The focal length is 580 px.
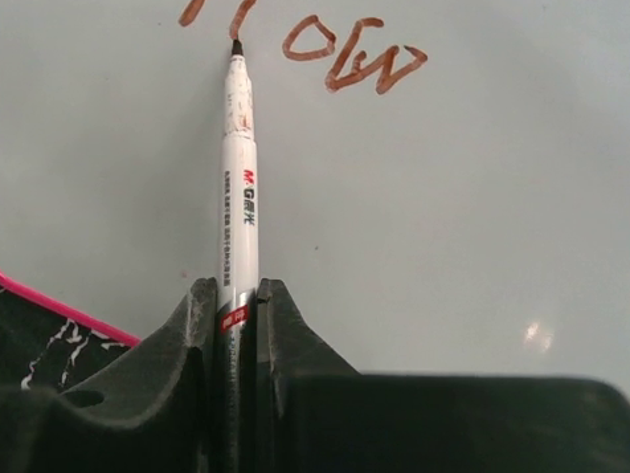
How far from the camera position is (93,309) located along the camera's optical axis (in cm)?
23.2

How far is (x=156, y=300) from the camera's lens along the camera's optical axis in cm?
22.3

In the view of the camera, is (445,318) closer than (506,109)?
No

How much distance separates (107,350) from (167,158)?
113 millimetres

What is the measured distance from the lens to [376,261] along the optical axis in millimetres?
195

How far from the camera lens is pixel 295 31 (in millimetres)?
161

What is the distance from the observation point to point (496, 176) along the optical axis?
0.566 ft

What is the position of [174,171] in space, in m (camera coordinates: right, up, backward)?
(-0.048, 0.022, -0.191)

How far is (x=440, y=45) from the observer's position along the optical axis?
0.16 metres

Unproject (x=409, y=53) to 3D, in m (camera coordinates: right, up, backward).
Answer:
(0.026, 0.050, -0.159)

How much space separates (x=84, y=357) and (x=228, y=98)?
0.515 feet

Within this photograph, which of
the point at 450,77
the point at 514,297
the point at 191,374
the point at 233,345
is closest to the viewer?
the point at 191,374

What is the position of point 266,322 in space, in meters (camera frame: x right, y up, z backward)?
(-0.009, -0.016, -0.107)

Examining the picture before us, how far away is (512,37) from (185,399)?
0.13m

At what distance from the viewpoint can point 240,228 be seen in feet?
0.45

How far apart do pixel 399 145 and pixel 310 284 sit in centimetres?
6.1

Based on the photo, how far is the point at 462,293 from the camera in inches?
7.69

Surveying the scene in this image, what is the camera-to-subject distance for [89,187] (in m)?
0.20

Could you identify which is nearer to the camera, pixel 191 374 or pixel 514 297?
pixel 191 374

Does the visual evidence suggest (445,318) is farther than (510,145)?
Yes

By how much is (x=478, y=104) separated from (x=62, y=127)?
0.14 meters

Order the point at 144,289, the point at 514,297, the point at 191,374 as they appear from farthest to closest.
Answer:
the point at 144,289, the point at 514,297, the point at 191,374

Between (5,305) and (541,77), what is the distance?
23.6 cm
